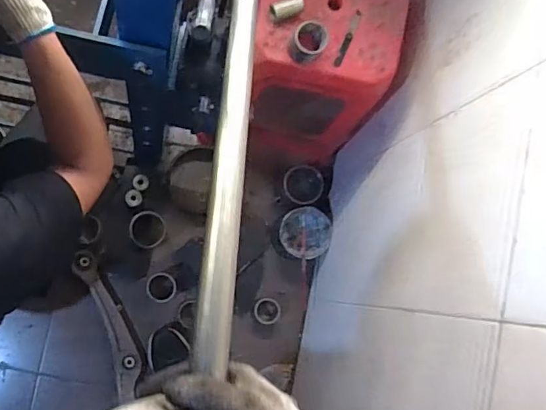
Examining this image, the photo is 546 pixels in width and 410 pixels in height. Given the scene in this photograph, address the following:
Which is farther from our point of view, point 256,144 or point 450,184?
point 256,144

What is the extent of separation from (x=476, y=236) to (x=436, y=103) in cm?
30.2

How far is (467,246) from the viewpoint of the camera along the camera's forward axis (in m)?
0.75

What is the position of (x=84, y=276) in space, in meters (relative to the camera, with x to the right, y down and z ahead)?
(-0.451, 0.171, 1.156)

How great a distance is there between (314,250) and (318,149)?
0.25 metres

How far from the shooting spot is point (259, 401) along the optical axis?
15.02 inches

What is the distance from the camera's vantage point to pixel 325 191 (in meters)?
1.35

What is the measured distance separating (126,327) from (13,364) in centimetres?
29.2

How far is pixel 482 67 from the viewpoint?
32.93 inches

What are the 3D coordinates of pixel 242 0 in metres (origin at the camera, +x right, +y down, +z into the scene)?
(-0.042, -0.243, 0.638)

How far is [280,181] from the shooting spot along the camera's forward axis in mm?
1263

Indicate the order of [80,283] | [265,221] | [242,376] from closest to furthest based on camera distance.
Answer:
[242,376]
[80,283]
[265,221]

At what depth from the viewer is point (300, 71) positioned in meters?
0.94

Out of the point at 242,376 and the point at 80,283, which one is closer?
the point at 242,376

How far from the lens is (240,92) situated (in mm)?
564

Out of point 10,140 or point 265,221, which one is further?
point 265,221

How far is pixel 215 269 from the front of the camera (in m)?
0.45

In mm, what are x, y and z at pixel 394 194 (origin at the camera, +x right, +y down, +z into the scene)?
(205, -16, 982)

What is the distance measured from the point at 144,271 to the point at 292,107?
0.53 meters

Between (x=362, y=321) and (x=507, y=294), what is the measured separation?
33.9 cm

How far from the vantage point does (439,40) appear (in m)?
0.98

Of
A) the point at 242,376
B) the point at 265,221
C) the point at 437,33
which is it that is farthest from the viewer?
the point at 265,221

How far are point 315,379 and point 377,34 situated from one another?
25.93 inches
